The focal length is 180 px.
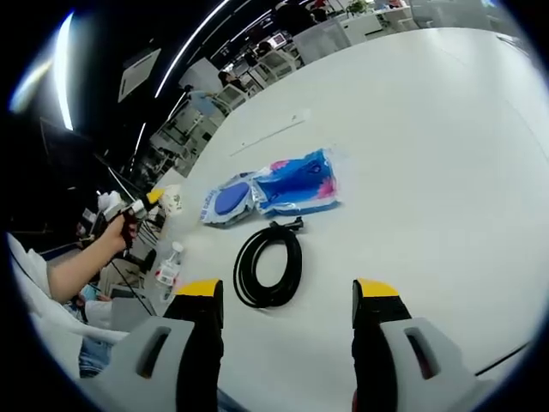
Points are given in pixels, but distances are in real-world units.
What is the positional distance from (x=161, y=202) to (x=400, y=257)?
49.5 cm

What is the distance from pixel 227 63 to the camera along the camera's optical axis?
8.794 feet

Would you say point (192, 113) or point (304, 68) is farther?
point (192, 113)

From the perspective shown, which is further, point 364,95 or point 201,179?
point 201,179

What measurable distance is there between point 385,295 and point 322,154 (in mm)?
181

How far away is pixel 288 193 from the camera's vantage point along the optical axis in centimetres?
27.6

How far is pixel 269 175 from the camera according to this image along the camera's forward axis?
0.298m

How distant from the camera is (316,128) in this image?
13.45 inches

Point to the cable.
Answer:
(268, 266)

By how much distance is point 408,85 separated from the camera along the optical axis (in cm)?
23.9

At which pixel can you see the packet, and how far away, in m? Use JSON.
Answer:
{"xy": [273, 189], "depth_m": 0.284}

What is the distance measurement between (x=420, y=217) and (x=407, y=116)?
0.569 feet

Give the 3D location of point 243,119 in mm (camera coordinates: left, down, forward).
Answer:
(186, -376, 761)

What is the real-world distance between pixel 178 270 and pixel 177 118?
5392 mm

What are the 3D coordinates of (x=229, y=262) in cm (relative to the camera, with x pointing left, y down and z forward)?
(9.3, 10.4, 28.9)

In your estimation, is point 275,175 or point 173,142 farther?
point 173,142

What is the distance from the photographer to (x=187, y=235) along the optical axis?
18.42 inches

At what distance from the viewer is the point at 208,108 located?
3.177 metres

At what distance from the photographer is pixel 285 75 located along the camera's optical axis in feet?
7.605
